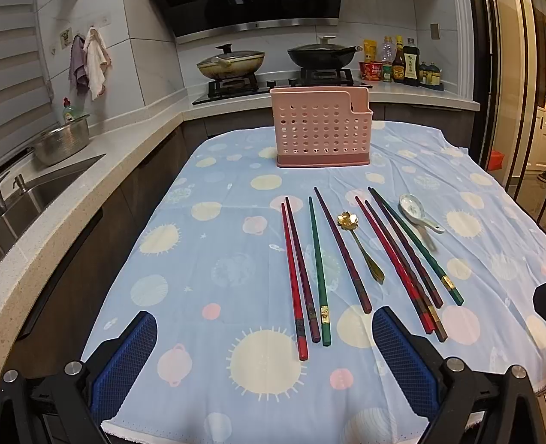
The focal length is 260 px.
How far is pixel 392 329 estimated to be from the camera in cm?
8.9

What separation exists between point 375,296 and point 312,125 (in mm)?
320

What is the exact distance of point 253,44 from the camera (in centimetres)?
122.6

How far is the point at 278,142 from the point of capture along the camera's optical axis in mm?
480

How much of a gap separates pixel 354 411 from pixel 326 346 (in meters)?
0.07

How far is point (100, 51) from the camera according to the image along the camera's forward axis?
69.0 centimetres

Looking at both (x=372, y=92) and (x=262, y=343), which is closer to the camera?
(x=262, y=343)

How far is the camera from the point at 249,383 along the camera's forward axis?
18.3 centimetres

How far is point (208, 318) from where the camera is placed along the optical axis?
24.1 cm

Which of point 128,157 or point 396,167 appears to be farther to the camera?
point 128,157

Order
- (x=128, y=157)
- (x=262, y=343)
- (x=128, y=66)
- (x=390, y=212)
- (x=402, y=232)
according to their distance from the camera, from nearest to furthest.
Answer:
(x=262, y=343), (x=402, y=232), (x=390, y=212), (x=128, y=157), (x=128, y=66)

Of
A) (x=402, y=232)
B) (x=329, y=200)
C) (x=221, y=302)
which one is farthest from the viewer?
(x=329, y=200)

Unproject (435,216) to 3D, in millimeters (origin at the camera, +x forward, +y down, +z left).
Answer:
(337, -10, -239)

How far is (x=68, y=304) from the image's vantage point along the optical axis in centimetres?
30.8

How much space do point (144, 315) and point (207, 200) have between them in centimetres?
34.0

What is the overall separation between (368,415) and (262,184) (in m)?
0.38

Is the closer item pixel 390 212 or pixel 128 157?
pixel 390 212

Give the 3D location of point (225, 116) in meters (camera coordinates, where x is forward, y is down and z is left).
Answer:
(0.928, -0.400, 0.174)

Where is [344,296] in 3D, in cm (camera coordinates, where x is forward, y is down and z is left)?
(24.8, 7.3, -7.2)

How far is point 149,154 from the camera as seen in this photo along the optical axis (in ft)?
2.16

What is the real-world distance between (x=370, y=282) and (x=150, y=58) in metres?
1.18

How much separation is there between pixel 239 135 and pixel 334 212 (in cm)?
42.4

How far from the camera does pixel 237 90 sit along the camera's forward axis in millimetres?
1071
